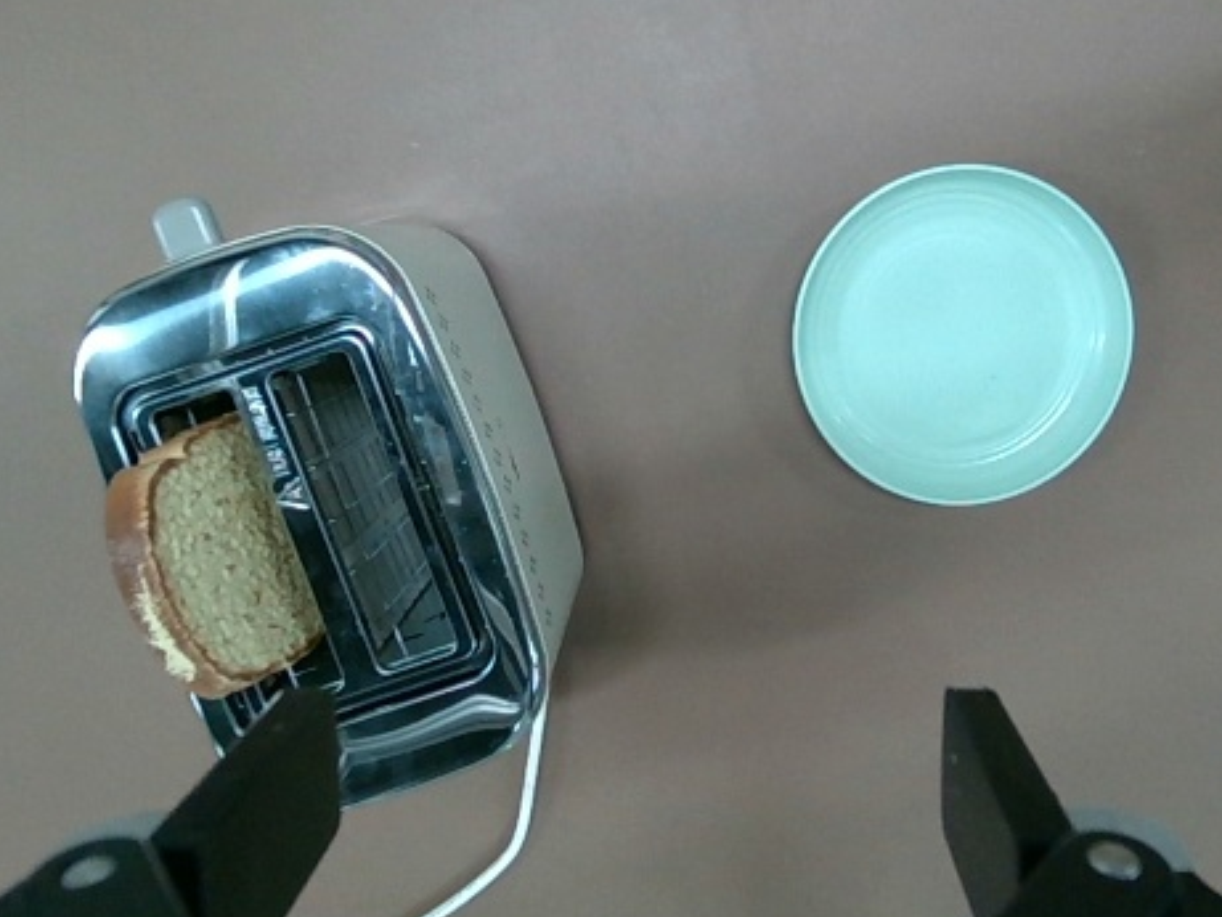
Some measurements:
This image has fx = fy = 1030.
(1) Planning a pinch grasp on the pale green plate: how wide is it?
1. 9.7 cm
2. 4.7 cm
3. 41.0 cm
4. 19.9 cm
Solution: 4
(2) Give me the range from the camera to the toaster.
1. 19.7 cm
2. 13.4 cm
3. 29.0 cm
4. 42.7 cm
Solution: 4
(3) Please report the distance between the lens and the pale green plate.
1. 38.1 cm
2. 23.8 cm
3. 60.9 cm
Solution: 3
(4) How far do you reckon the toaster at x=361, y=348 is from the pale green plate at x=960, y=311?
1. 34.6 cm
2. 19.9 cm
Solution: 1
